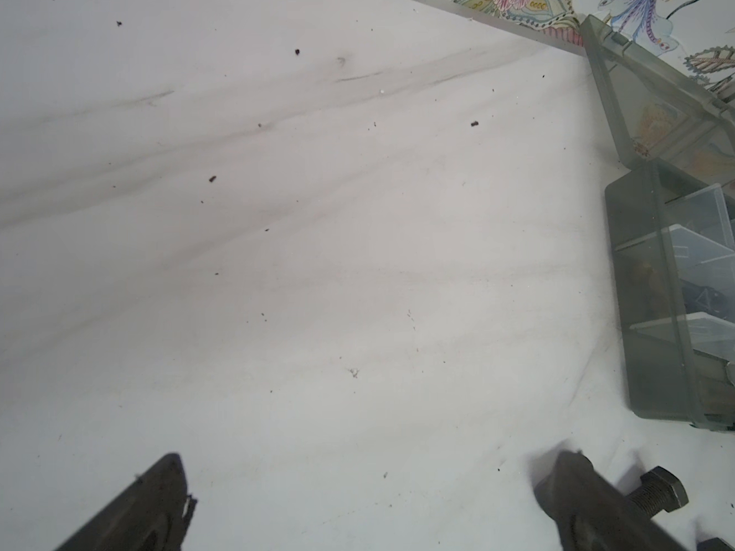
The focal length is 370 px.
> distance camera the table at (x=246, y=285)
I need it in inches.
That's 7.7 inches.
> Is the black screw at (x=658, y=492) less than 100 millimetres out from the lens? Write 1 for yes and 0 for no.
0
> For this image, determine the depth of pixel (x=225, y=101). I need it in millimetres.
It's about 218 millimetres away.
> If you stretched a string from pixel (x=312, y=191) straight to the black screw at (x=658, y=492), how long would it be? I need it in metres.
I'd say 0.291 metres.
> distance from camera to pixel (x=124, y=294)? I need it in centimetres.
Estimated at 17.4 centimetres.
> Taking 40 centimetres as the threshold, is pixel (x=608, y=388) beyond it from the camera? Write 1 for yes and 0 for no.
0
